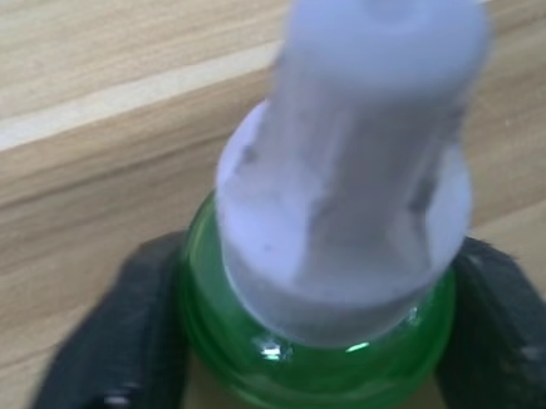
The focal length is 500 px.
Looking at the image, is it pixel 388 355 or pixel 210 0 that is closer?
pixel 388 355

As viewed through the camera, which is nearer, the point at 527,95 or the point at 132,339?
the point at 132,339

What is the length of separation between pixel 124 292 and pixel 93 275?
4.2 centimetres

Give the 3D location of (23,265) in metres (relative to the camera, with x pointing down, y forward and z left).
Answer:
(0.013, 0.108, 0.055)

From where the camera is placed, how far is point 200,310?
0.072m

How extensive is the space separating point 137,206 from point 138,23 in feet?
0.198

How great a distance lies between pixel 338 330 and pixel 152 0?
4.80 inches

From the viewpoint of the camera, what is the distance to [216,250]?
0.070 meters

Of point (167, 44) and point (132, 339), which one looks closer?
point (132, 339)

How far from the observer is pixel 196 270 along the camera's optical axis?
0.236ft

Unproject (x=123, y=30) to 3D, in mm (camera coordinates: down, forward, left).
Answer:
(-50, 142, 43)

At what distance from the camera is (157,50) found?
13.9cm

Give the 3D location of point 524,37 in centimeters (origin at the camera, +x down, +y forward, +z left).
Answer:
(-4.7, 14.0, -7.1)

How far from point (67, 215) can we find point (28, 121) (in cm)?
3.2

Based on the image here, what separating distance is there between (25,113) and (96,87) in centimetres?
1.9

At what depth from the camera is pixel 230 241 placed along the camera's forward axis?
0.059 meters

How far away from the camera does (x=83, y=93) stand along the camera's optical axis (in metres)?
0.132

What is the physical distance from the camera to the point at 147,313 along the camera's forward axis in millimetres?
65

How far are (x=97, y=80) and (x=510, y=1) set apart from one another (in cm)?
12.2

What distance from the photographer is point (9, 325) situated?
0.101 m

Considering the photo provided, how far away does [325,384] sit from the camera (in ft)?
0.228
